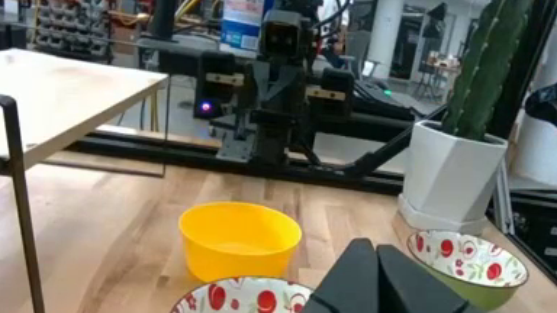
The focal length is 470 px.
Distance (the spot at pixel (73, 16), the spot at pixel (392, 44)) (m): 2.8
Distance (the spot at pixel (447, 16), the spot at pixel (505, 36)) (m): 4.2
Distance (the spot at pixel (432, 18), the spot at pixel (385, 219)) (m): 4.2
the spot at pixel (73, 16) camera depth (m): 3.8
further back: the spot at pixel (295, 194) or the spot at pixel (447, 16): spot at pixel (447, 16)
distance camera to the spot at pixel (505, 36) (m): 0.6
